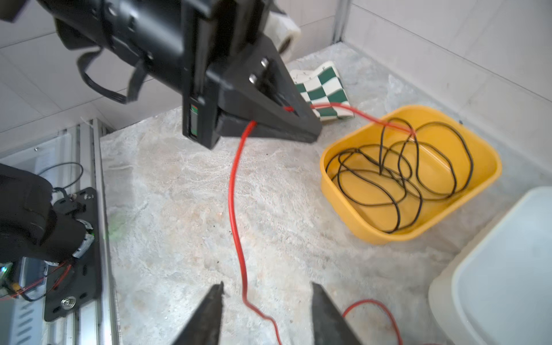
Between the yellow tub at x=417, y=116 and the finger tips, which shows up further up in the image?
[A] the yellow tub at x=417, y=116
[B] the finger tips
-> A
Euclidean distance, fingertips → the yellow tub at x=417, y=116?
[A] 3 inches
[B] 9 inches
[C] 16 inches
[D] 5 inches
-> C
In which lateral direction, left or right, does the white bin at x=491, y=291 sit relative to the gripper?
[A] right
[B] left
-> A
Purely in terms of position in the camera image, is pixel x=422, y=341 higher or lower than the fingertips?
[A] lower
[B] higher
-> A
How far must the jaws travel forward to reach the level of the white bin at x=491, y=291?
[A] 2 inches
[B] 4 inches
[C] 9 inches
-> B
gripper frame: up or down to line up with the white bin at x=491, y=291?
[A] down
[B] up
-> A
